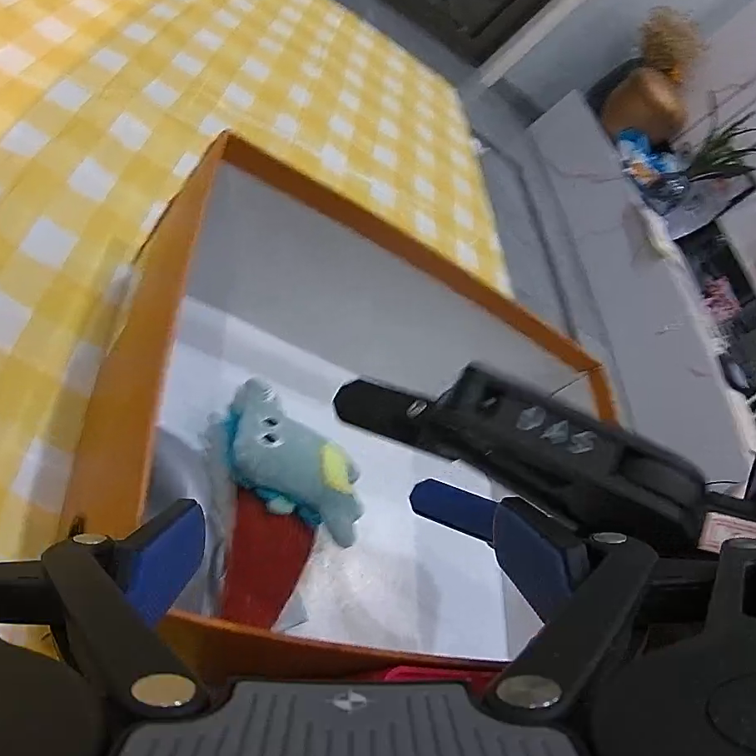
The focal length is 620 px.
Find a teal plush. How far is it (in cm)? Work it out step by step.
Position in the image: (287, 461)
Edge pixels: (229, 413), (355, 524)
Size in pixels = √((355 − 229)² + (524 − 413)²) = 168 px
True size ≈ 8.5 cm
Distance from the camera = focal length × true size / size in pixels = 620 × 8.5 / 168 = 31.4 cm
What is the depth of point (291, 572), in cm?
28.4
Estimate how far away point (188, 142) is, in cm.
43.0
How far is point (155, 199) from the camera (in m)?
0.379
